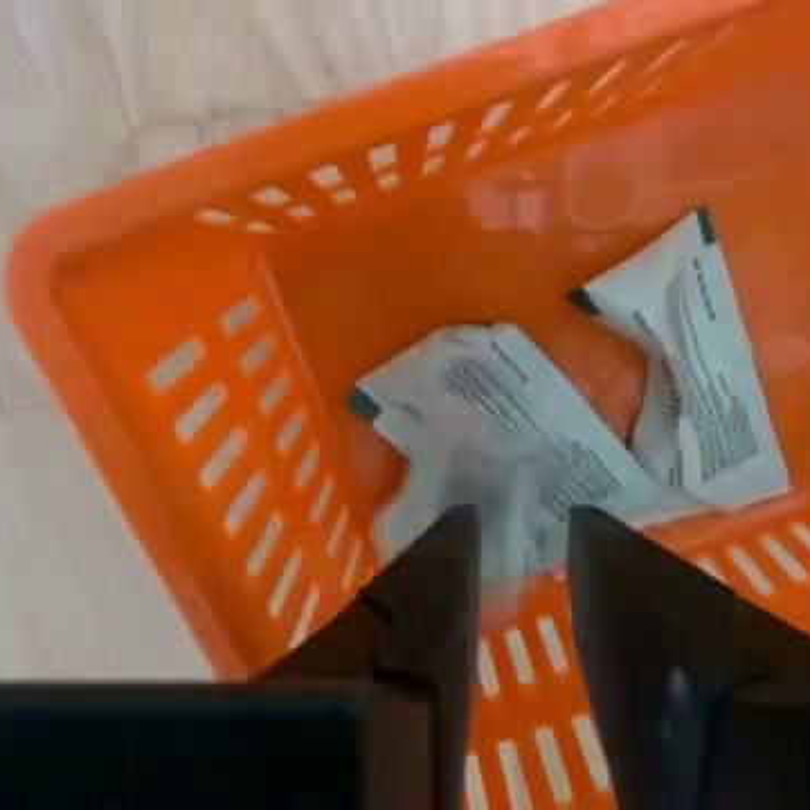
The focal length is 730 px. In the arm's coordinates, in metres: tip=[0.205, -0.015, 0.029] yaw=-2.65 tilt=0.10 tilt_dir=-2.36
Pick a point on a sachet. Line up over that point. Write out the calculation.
Sachet: pixel (493, 433)
Where the gripper would land: (489, 452)
Error right in the picture ≈ 0.001 m
Error up in the picture ≈ 0.004 m
Picture right, in the arm's axes = (cos(yaw), sin(yaw)) = (cos(-2.65), sin(-2.65)) = (-0.882, -0.472)
Picture up, in the arm's axes = (-sin(yaw), cos(yaw)) = (0.472, -0.882)
Move = error right × picture right + error up × picture up = 0.001 × (-0.882, -0.472) + 0.004 × (0.472, -0.882) = (0.001, -0.004) m
Target = tip + move = (0.205, -0.015) + (0.001, -0.004) = (0.206, -0.019) m
Distance to move = √(0.001² + (-0.004)²) = 0.004 m
Already lined up (within 0.02 m)? 0.004 < 0.02, so yes
